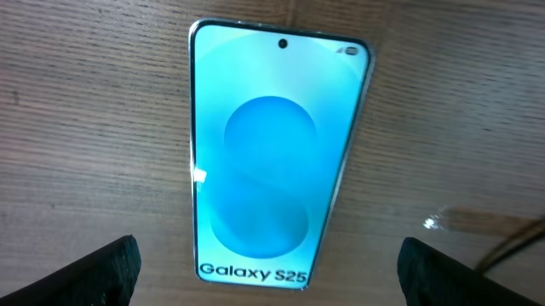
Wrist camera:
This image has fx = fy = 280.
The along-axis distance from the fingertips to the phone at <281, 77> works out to 4.0 centimetres.
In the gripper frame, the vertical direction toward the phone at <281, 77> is up.
